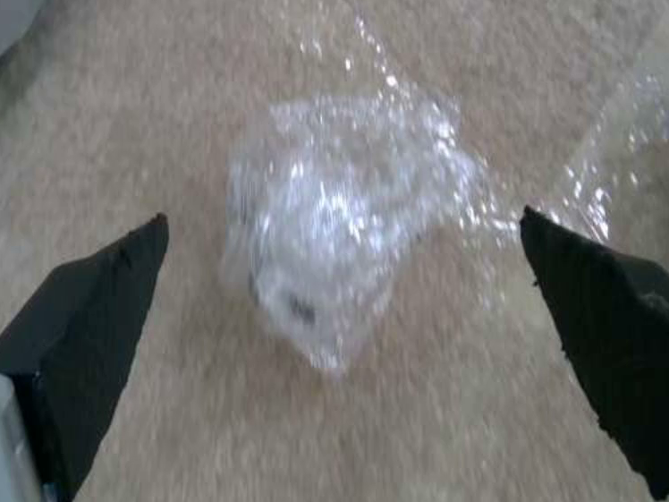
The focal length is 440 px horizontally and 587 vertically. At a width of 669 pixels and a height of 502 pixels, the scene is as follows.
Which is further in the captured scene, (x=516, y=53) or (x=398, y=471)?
(x=516, y=53)

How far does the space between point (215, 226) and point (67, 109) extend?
9.4cm

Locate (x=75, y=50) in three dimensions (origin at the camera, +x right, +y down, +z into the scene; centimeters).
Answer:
(-14.6, -8.5, 23.7)

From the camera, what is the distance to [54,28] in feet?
0.781

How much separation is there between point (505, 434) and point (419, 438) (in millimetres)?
46

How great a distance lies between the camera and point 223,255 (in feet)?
0.768

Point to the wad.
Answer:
[338, 204]

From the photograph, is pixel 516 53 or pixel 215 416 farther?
pixel 516 53

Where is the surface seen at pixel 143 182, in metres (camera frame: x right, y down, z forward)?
(-0.103, -0.028, 0.231)

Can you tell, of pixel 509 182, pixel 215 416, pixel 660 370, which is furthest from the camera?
pixel 509 182

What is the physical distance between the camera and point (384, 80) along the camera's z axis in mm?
267

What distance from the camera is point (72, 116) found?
230 mm

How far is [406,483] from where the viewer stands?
8.83 inches

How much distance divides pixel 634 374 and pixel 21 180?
0.871 feet

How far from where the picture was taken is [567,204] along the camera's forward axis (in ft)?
0.867

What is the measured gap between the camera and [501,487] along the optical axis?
23.0 cm

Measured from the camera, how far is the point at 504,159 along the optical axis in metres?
0.265

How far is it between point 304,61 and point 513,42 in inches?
5.30
